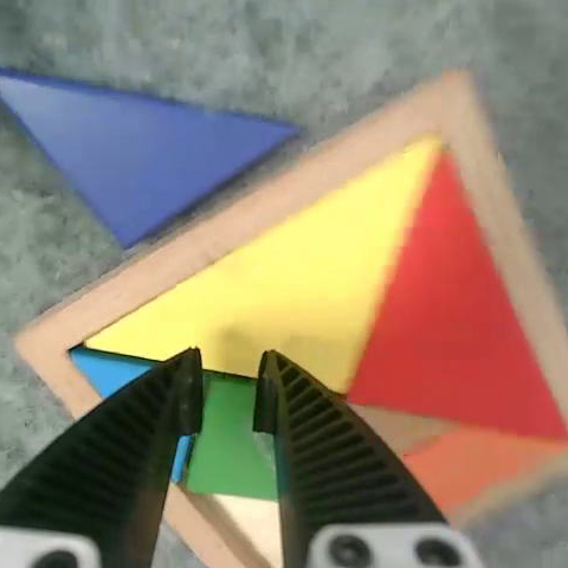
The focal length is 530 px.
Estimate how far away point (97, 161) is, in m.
0.12
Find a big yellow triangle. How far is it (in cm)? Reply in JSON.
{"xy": [297, 292], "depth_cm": 12.9}
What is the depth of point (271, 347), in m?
0.13
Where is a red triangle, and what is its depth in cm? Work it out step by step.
Pixel: (447, 352)
Opposite edges: (362, 357), (507, 296)
Size in the image = sqrt((507 - 362)^2 + (357 - 296)^2) = 157 px
Physical size ≈ 3.9 cm
Depth = focal length * physical size / size in the image = 530 * 3.9 / 157 = 13.2 cm
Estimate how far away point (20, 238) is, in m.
0.13
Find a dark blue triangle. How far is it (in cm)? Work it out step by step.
Pixel: (142, 156)
Opposite edges: (114, 234), (142, 95)
Size in the image = sqrt((142 - 114)^2 + (234 - 95)^2) = 142 px
Physical size ≈ 3.1 cm
Depth = focal length * physical size / size in the image = 530 * 3.1 / 142 = 11.6 cm
